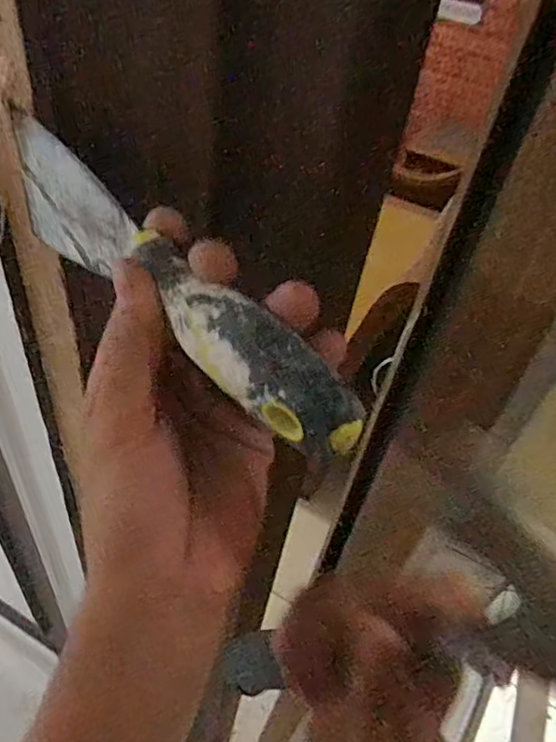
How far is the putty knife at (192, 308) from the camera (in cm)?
20.3
